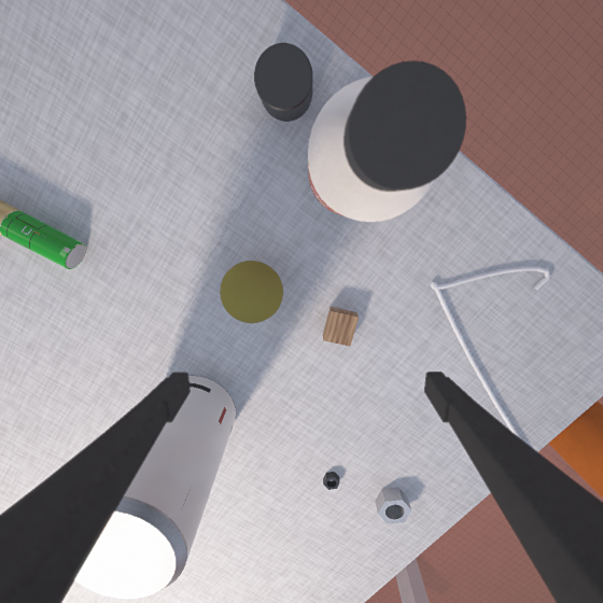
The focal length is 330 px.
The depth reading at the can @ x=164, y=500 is 16.2 centimeters.
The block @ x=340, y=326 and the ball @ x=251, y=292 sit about 7.5 centimeters from each other.
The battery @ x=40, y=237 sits 21.9 centimeters from the camera.
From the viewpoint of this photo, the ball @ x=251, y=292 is 20.3 centimeters away.
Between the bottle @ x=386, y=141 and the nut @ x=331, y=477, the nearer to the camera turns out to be the bottle.
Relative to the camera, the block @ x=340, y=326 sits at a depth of 24.1 centimeters.
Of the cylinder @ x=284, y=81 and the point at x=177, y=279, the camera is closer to the cylinder @ x=284, y=81.
